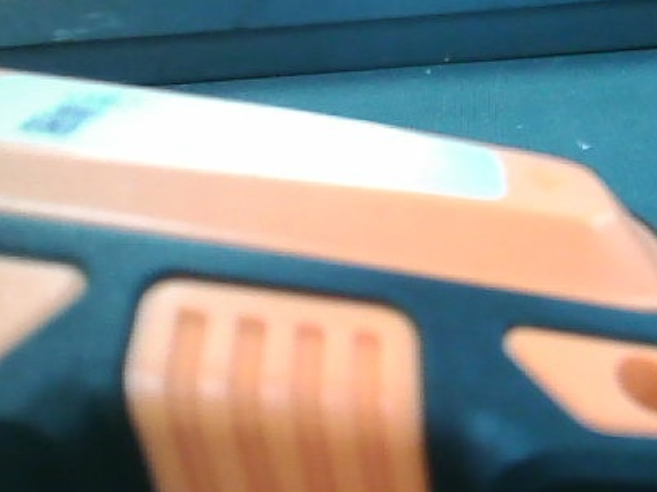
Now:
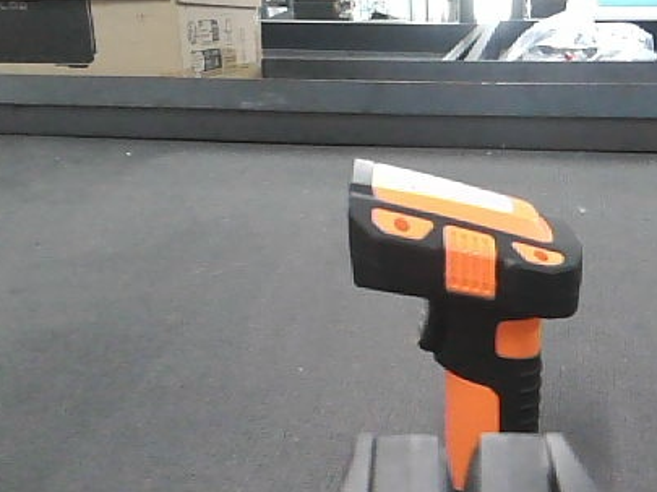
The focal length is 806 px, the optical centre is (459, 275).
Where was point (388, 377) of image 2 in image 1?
out of view
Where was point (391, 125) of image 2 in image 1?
[281, 45]
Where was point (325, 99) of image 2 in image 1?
[177, 15]
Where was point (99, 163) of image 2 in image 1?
out of view
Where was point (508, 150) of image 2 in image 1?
[454, 64]
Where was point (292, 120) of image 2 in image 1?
[135, 52]
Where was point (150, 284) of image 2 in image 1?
out of view
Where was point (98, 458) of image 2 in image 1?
out of view
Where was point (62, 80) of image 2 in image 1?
out of view
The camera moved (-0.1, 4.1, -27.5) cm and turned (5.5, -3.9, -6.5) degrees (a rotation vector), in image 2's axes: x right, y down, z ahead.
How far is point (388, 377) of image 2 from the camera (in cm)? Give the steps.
Same point in image 1: out of view, so can't triangulate
Estimated depth ≈ 52.8 cm
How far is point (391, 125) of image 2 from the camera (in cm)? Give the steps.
Same point in image 1: (281, 45)
Lens distortion: small
Corrected for the turn = (281, 45) rotated by (-5.5, 3.9, 6.5) degrees = (363, 114)
Shift in x = 363 − 391 = -28 px
Pixels from centre = 363 − 459 = -96 px
Depth = (focal length × move right − pixels from centre × move ahead) ÷ shift = (806 × (-0.1) − (-96) × (-27.5)) ÷ (-28) = (-80.6 − 2640) ÷ (-28) = -2720.6 ÷ (-28) = 97.2 cm
